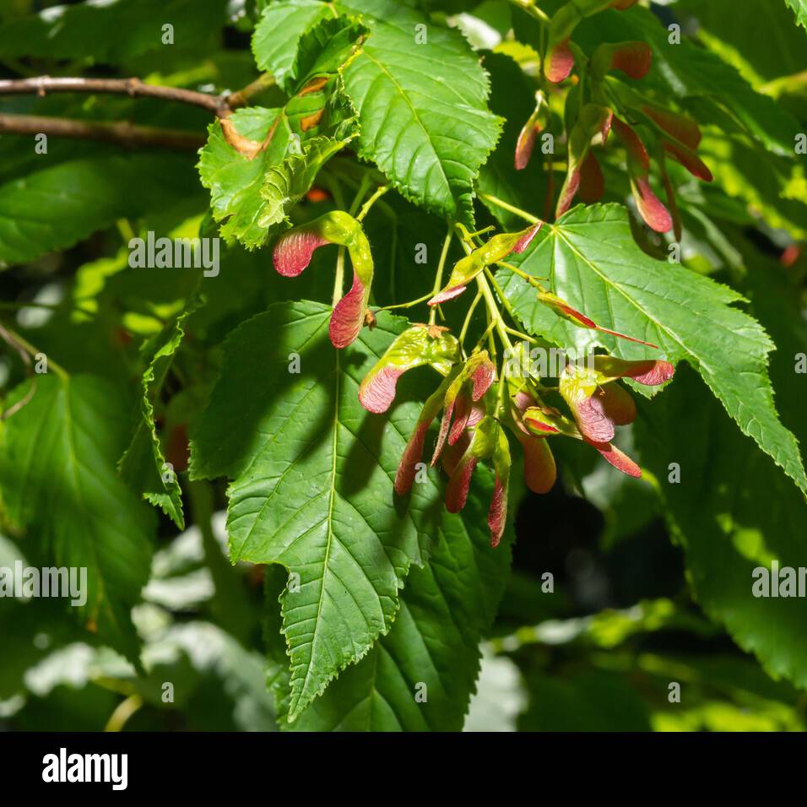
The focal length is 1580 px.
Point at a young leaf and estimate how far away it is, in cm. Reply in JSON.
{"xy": [315, 483], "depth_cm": 28.9}
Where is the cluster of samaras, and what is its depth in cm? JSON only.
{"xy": [478, 376], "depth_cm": 26.8}
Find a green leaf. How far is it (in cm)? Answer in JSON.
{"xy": [779, 530], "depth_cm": 38.0}
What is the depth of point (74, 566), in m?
0.374
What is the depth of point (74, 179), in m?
0.386
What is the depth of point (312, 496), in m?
0.288
